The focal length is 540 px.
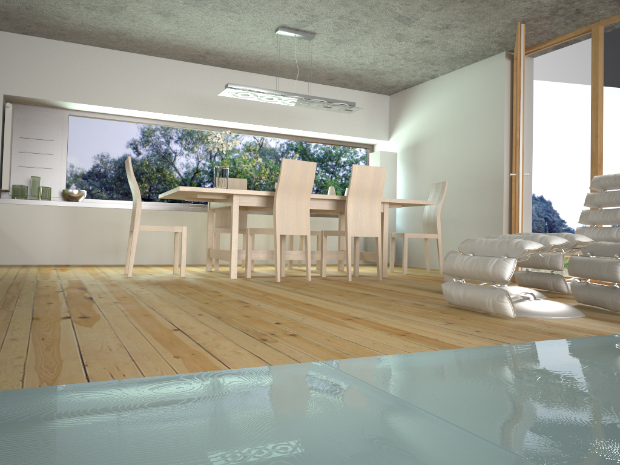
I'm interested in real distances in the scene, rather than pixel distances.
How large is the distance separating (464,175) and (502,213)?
75cm

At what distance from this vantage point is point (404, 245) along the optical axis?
18.7 ft

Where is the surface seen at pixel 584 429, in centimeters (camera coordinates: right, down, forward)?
(57, 44, 111)

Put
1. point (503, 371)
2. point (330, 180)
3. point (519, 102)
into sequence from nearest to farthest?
point (503, 371), point (519, 102), point (330, 180)

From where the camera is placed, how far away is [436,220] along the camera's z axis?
5.80m

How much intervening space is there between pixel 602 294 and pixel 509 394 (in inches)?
78.1

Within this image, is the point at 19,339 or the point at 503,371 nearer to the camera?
the point at 503,371

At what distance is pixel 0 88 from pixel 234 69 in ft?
8.54

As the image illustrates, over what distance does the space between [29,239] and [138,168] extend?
4.98ft

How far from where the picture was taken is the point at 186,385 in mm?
1354

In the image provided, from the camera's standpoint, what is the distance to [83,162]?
20.9 feet

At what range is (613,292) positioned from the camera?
2907 mm

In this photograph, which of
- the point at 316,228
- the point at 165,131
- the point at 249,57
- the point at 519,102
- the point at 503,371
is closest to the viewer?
the point at 503,371

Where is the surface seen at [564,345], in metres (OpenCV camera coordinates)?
(0.95, 0.48, 2.01)

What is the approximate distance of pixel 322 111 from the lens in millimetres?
7316

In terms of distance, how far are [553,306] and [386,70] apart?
4471 millimetres

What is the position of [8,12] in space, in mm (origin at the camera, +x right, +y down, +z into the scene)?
(-2892, -1954, 5142)

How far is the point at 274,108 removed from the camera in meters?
7.00

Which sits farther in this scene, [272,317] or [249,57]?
[249,57]

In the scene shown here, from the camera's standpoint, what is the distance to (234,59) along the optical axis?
20.8ft

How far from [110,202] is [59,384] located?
5443 mm

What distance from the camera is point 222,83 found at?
6.69 meters

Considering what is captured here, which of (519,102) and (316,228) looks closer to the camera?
(519,102)
